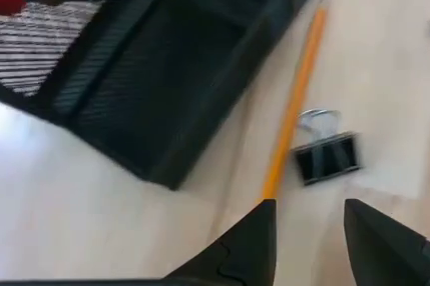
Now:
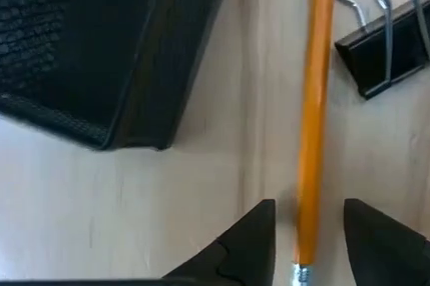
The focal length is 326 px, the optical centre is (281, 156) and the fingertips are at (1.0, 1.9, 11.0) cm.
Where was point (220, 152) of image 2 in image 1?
[206, 201]
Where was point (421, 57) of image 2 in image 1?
[339, 168]
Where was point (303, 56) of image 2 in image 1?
[271, 148]
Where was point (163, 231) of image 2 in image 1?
[157, 247]
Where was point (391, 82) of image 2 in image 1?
[320, 178]
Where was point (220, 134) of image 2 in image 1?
[208, 190]
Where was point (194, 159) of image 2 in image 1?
[190, 202]
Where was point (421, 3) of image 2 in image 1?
[342, 137]
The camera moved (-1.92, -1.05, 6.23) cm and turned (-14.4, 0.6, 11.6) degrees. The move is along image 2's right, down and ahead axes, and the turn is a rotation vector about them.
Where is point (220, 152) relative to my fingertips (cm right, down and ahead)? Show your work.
In image 1: (206, 201)
Lens distortion: small
With the camera's turn undone = (206, 201) rotated by (14.4, -0.6, -11.6) degrees = (205, 134)
Shift in y = 134 - 152 = -18 px
Pixels from centre = 134 - 156 = -22 px
Depth = (focal length * move down - pixels from centre * move ahead) / shift = (326 * (-1.05) - (-22) * 6.23) / (-18) = (-342.3 - (-137.06)) / (-18) = -205.24 / (-18) = 11.4 cm
Right of the camera = (x - centre x) * depth / focal length = (220 - 281) * 11.4 / 326 = -2.1 cm
Down from the camera = (y - centre y) * depth / focal length = (152 - 156) * 11.4 / 326 = -0.1 cm
From the fingertips = (right, down, depth) - fingertips = (-2.1, -0.1, 11.4) - (1.0, 1.9, 11.0) = (-3.1, -2.0, 0.4) cm
Between the fingers? maybe
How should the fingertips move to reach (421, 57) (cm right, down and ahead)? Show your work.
In image 1: (339, 168)
Lens distortion: small
With the camera's turn undone = (339, 168) rotated by (14.4, -0.6, -11.6) degrees = (330, 74)
Shift in x = 330 - 421 = -91 px
Pixels from centre = 330 - 281 = 49 px
Depth = (focal length * move right - pixels from centre * move ahead) / shift = (326 * (-1.92) - 49 * 6.23) / (-91) = (-625.92 - 305.27) / (-91) = -931.19 / (-91) = 10.2 cm
Right of the camera = (x - centre x) * depth / focal length = (421 - 281) * 10.2 / 326 = 4.4 cm
Down from the camera = (y - centre y) * depth / focal length = (57 - 156) * 10.2 / 326 = -3.1 cm
From the fingertips = (right, down, depth) - fingertips = (4.4, -3.1, 10.2) - (1.0, 1.9, 11.0) = (3.4, -5.0, -0.8) cm
Between the fingers? no
